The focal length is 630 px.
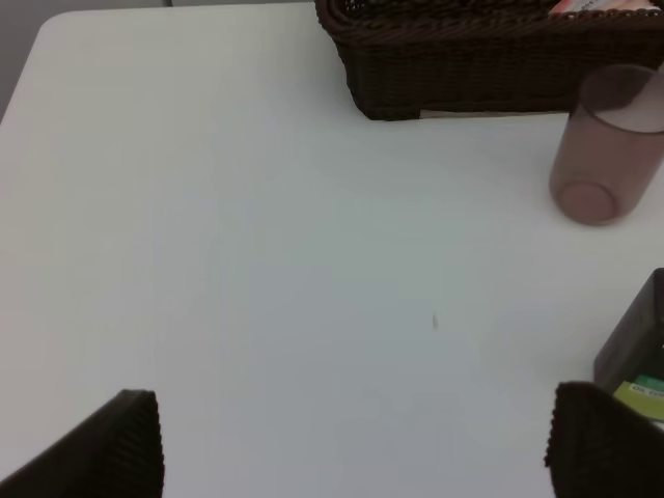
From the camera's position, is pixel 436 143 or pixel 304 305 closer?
pixel 304 305

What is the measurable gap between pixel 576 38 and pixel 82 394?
0.436 metres

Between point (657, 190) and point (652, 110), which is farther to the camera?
point (657, 190)

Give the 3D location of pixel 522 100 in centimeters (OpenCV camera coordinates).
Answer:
(16.5, -12.5, 54.8)

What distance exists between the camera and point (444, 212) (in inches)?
20.07

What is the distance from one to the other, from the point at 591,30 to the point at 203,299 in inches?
13.57

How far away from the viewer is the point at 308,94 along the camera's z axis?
23.94 inches

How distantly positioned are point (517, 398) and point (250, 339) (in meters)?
0.181

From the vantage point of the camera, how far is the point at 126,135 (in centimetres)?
57.7

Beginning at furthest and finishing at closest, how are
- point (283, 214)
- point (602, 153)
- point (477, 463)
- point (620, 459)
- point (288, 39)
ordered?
point (288, 39) → point (283, 214) → point (602, 153) → point (477, 463) → point (620, 459)

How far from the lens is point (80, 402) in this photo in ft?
1.355

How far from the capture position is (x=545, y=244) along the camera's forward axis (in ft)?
1.597

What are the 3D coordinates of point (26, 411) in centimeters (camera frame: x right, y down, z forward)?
(-19.6, 10.7, 41.0)

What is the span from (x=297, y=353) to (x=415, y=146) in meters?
0.227

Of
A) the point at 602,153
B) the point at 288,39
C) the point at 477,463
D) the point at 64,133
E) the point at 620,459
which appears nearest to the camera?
the point at 620,459

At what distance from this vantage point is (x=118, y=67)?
2.106 feet

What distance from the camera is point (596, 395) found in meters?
0.104

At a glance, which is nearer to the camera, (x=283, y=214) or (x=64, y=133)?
(x=283, y=214)

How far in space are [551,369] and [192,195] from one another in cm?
30.9

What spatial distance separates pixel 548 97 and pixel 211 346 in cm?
35.0

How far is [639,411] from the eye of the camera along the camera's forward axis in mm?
388

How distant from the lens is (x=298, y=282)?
0.469 m

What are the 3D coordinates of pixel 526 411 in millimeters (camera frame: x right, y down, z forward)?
(124, 106, 403)
